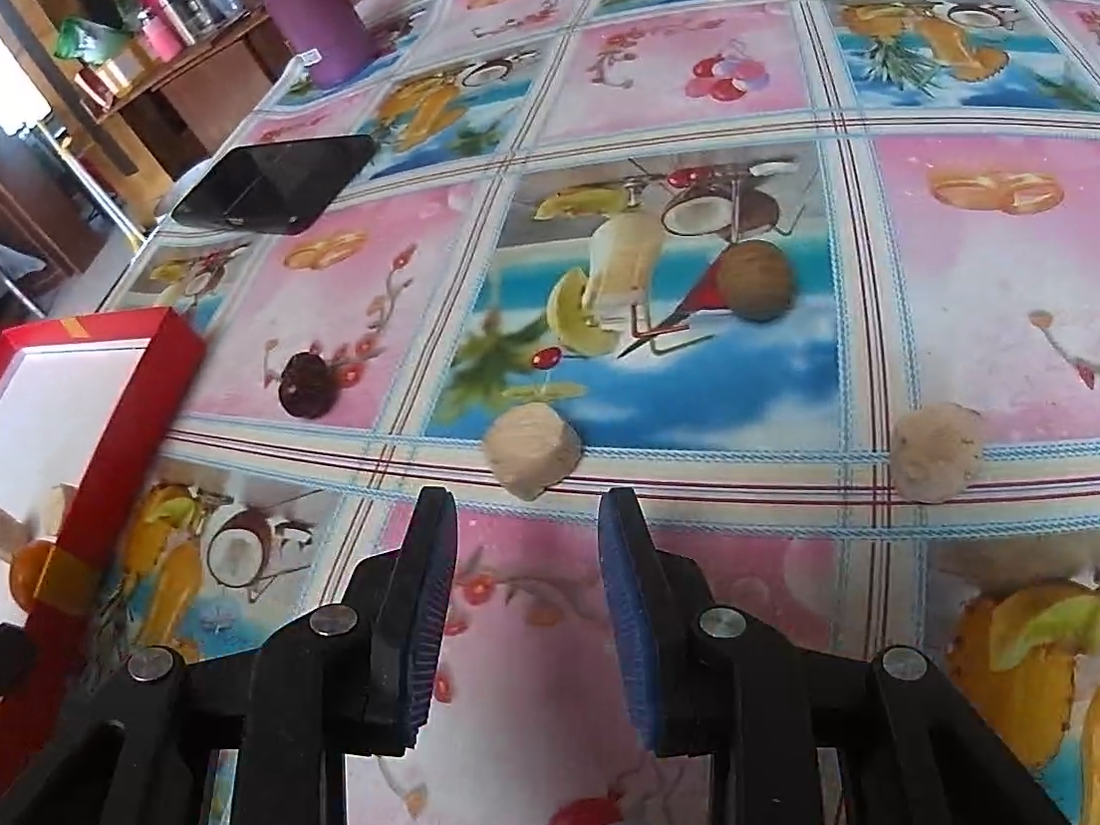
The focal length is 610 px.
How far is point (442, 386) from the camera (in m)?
0.201
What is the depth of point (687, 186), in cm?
21.3
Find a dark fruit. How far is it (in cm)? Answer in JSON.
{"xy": [308, 382], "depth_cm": 21.1}
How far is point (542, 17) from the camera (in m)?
0.386
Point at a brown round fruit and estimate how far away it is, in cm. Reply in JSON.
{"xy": [753, 277], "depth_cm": 15.5}
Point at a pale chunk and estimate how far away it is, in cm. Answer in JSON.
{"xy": [532, 446], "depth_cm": 15.5}
